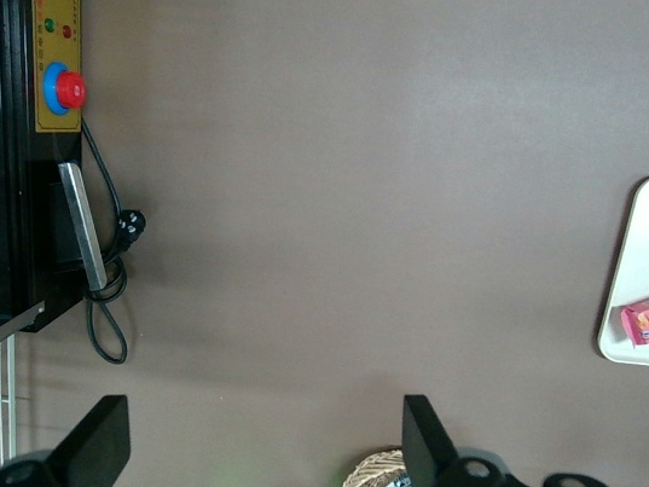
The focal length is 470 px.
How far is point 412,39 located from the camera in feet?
1.833

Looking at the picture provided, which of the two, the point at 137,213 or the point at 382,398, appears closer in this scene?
the point at 137,213

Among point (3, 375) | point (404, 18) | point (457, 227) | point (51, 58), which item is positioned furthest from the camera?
point (3, 375)

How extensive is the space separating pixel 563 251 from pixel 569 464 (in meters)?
0.329

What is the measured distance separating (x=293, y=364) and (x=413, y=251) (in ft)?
0.756

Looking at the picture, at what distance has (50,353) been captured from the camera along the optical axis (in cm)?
66.5

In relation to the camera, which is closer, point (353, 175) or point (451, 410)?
point (353, 175)

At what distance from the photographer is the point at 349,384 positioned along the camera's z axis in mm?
668

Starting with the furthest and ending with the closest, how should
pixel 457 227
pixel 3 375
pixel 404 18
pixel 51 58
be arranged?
pixel 3 375, pixel 457 227, pixel 404 18, pixel 51 58

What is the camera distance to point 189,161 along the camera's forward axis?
0.594m

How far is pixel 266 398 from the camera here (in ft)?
2.213

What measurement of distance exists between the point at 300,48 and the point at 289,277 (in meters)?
0.290

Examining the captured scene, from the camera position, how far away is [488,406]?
674mm

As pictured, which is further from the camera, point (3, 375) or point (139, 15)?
point (3, 375)

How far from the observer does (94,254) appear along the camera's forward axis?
52.6 centimetres

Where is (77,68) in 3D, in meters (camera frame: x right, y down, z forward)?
(-0.296, -0.211, 0.550)

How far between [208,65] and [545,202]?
458 mm

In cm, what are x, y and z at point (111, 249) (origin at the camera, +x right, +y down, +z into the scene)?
(-27.3, 0.8, 59.5)

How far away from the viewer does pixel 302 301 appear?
63.9 centimetres

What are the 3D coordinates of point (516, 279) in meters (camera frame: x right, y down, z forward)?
(0.256, 0.048, 0.629)

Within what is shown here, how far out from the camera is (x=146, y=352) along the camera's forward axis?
2.167ft

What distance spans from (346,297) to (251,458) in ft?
0.944

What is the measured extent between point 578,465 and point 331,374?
1.290 ft
